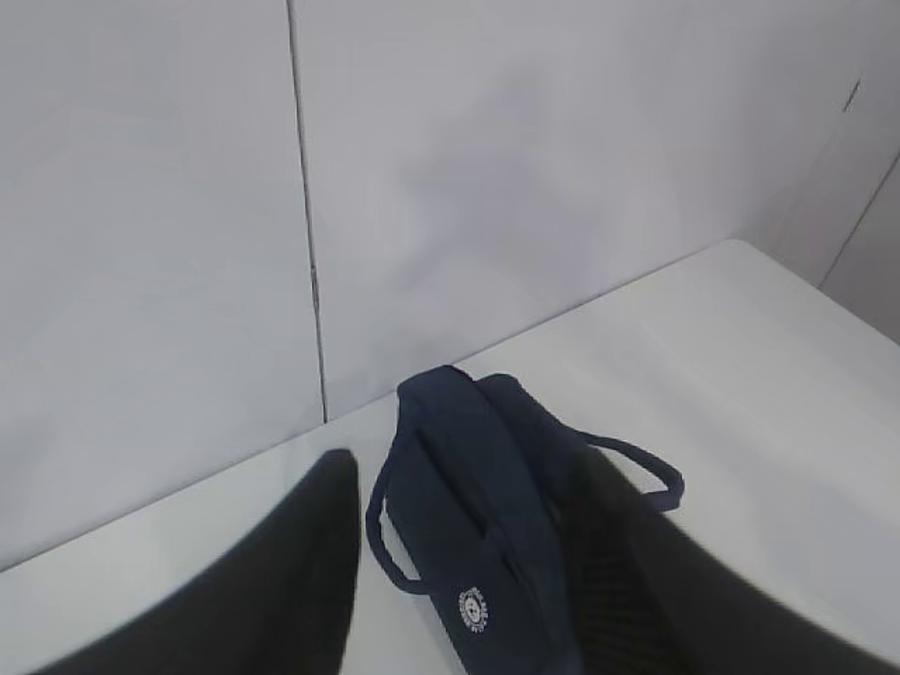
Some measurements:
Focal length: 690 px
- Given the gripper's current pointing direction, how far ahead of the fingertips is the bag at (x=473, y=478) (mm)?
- Approximately 289 mm.
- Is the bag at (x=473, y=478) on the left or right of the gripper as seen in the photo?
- Right.
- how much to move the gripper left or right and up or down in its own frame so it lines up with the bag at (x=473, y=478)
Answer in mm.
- Right 11 mm, down 190 mm.
